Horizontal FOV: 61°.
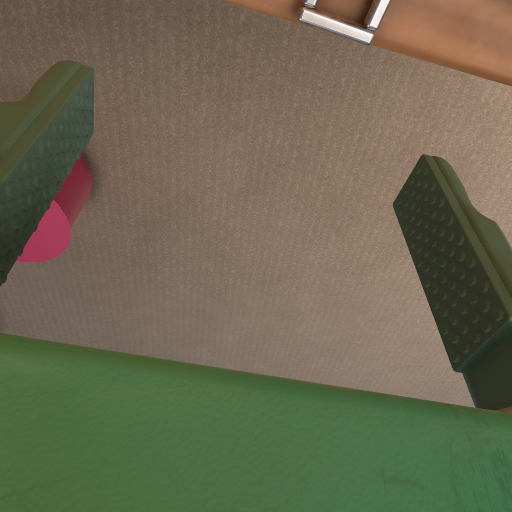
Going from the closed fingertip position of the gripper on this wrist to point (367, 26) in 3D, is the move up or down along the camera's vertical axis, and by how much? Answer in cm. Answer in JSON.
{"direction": "up", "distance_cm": 11.7}

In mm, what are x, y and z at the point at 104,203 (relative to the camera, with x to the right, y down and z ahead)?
(-510, -177, 1461)

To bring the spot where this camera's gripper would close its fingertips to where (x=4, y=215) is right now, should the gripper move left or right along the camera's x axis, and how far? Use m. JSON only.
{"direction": "left", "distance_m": 0.050}

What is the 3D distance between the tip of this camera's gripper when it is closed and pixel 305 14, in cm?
19.1

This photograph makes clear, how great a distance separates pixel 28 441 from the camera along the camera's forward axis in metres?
0.04

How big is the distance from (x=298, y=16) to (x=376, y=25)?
0.05 m

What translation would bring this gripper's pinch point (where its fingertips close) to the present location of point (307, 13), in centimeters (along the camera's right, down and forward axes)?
(3.3, -12.3, 14.3)

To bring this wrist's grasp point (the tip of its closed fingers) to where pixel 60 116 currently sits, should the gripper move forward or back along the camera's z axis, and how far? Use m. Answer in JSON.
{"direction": "back", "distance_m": 0.036}

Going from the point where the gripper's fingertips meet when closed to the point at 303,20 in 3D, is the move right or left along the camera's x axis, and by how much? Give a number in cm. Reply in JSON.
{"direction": "right", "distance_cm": 3.0}

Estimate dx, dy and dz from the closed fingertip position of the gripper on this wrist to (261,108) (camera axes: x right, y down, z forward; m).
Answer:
(0.014, -0.379, 1.081)

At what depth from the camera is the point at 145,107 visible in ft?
4.02

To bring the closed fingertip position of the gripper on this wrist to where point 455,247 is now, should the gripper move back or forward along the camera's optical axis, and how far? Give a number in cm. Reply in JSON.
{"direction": "back", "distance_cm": 2.6}

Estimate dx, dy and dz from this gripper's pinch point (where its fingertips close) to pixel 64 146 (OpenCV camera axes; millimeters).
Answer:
(-50, 9, -31)

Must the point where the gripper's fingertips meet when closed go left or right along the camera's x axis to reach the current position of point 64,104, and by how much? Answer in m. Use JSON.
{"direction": "left", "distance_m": 0.049}

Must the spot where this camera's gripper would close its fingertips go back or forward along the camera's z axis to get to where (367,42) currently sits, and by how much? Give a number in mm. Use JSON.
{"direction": "forward", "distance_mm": 155}

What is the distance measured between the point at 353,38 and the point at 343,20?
13 millimetres

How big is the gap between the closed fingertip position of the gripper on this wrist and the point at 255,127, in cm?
117.0

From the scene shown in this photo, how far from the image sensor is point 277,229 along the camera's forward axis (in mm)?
1528

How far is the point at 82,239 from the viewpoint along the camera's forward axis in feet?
5.17
